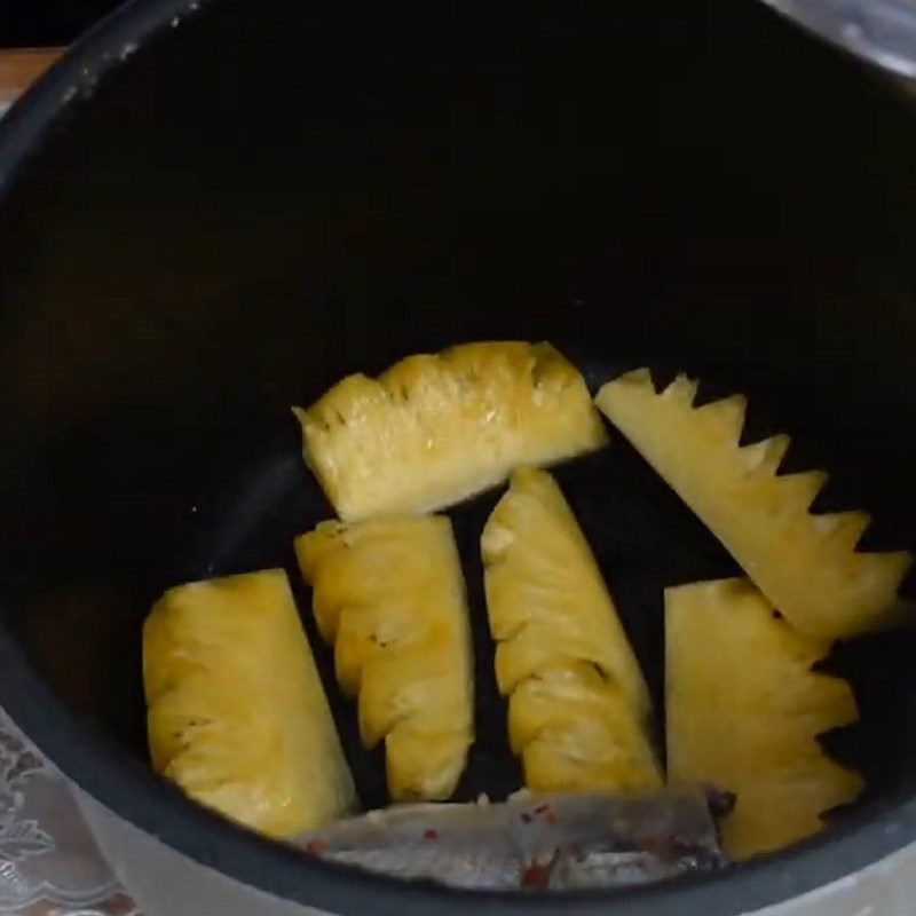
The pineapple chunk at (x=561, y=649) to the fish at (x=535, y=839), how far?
0.068 metres.
